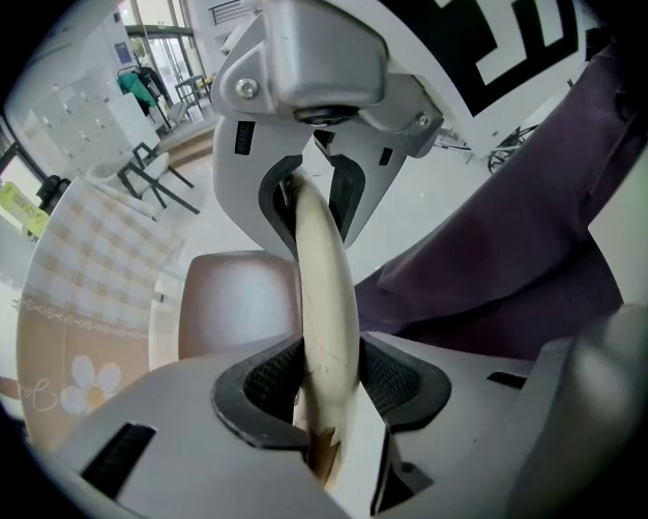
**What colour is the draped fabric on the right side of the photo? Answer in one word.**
Purple

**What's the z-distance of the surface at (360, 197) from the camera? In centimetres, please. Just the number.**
9.3

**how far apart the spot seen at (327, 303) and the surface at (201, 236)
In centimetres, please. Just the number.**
120.5

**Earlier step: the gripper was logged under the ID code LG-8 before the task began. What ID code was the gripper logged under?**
The gripper was logged under the ID code LG-8.

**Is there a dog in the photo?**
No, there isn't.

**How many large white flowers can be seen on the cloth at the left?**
There is one large white flower on the cloth.

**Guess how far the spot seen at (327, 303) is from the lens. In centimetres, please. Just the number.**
8.0

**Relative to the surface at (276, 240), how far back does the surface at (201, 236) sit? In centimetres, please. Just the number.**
81.2

